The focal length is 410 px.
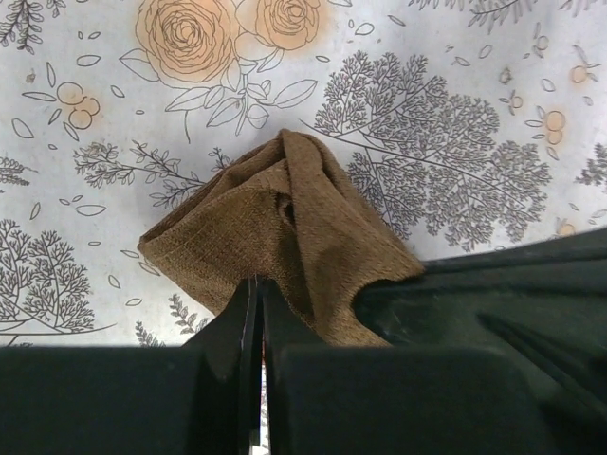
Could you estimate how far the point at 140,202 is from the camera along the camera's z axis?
16.3cm

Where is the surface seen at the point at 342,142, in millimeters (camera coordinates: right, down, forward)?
(17, -37, 183)

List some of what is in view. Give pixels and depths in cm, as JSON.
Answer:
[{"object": "napkin", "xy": [289, 218], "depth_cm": 15.2}]

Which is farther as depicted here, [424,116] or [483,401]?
[424,116]

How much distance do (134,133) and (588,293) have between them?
0.504 ft

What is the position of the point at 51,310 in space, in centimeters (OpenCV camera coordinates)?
(-10.6, 3.5, 16.1)

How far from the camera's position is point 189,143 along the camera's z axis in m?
0.164

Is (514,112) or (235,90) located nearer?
(235,90)

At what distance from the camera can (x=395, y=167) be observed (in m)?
0.192

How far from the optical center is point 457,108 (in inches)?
7.68

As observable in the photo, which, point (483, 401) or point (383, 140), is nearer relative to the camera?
point (483, 401)

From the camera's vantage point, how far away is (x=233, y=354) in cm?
7.6

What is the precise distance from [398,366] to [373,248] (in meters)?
0.090

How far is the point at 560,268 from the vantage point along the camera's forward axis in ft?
0.340

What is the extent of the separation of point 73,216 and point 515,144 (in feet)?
0.674

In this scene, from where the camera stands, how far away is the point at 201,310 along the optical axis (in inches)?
7.06

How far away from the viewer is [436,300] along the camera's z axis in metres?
0.113

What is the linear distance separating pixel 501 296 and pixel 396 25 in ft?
0.419
